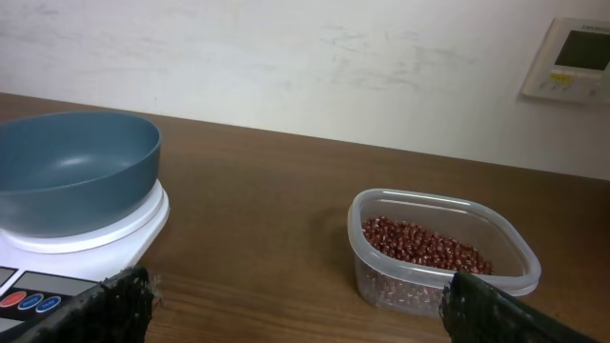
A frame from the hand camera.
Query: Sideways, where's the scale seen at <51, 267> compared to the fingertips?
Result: 217 millimeters left
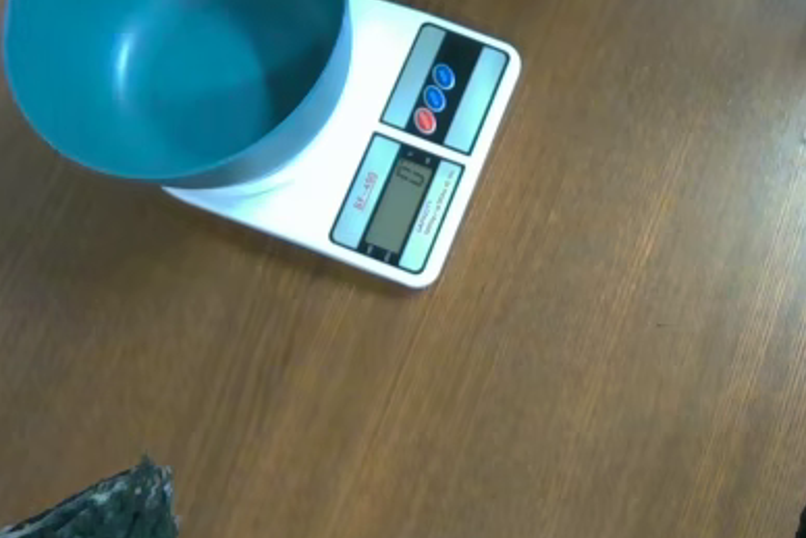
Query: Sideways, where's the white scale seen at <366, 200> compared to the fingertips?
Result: 72 millimeters left
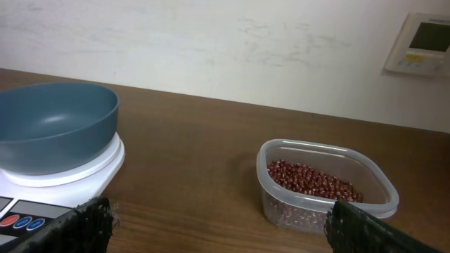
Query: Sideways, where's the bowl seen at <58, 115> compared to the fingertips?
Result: 262 millimeters left
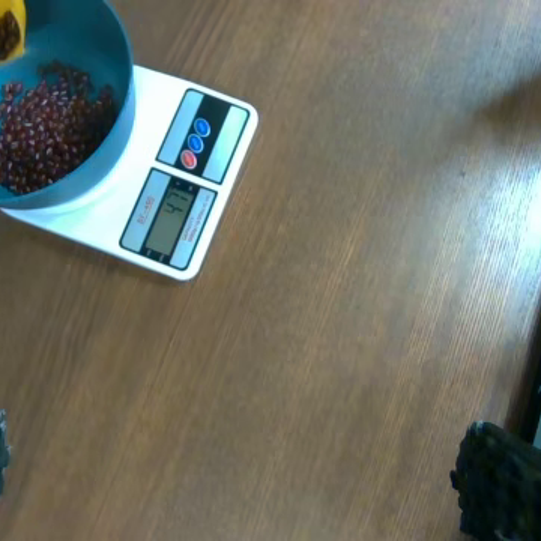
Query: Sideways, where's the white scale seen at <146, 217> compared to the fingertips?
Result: 72 millimeters left
